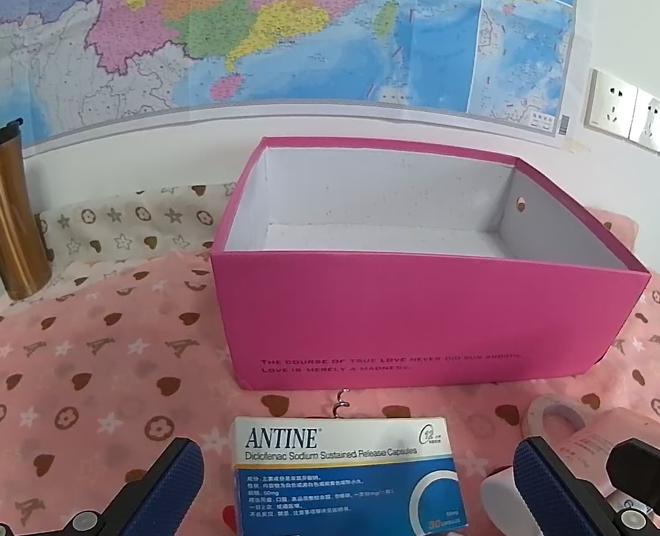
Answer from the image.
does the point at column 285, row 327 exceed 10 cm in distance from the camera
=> yes
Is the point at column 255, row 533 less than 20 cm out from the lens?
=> yes
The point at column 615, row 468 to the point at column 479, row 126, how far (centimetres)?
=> about 40.7 cm
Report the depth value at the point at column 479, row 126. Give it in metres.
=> about 0.409 m
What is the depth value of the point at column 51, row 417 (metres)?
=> about 0.201 m
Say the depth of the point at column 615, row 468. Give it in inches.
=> about 3.6 in
